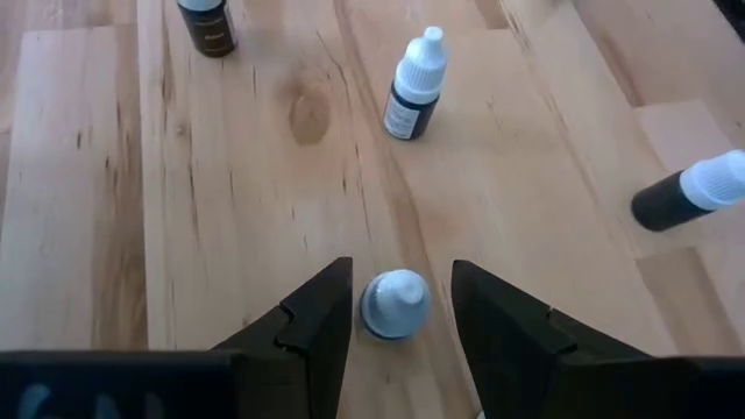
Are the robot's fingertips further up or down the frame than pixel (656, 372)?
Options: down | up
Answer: up
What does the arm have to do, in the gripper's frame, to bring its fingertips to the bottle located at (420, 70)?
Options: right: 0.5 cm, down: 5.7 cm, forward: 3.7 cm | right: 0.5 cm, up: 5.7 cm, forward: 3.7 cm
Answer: right: 0.5 cm, up: 5.7 cm, forward: 3.7 cm
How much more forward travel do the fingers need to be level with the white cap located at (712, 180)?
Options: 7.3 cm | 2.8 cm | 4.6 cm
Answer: 2.8 cm
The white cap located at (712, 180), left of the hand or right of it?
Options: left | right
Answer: right
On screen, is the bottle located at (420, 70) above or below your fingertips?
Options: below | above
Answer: above
